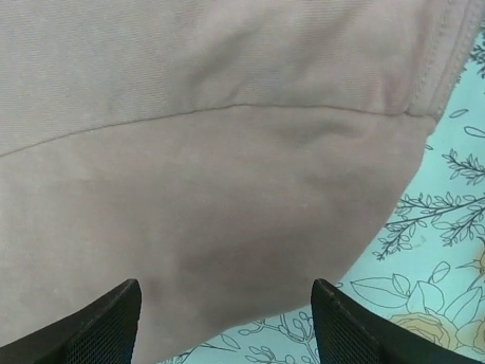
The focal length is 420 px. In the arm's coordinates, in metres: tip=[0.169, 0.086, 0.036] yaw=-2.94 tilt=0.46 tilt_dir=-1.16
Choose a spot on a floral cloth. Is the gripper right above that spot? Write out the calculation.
Floral cloth: at (464, 269)
Going straight down, the gripper lands at: (232, 256)
Gap right in the image ≈ 0.095 m
Gap up in the image ≈ -0.002 m
Image right, in the arm's axes = (cos(yaw), sin(yaw)) = (cos(-2.94), sin(-2.94)) = (-0.980, -0.200)
Image up, in the arm's axes = (-sin(yaw), cos(yaw)) = (0.200, -0.980)
Move = gap right × image right + gap up × image up = 0.095 × (-0.980, -0.200) + (-0.002) × (0.200, -0.980) = (-0.093, -0.017) m
Goal = tip + move = (0.169, 0.086) + (-0.093, -0.017) = (0.076, 0.069) m
Length of the move = √((-0.093)² + (-0.017)²) = 0.095 m
Lined up (within 0.02 m)? 0.095 ≥ 0.02, so no
